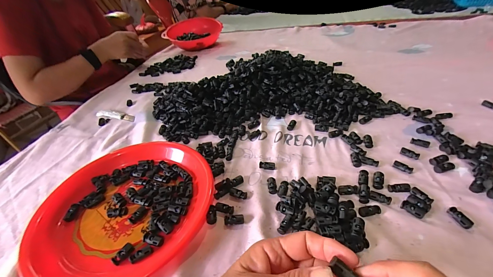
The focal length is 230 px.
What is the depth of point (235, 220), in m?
0.312
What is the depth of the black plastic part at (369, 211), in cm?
30.9
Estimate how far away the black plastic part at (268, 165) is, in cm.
39.0
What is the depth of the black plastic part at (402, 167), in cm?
36.4
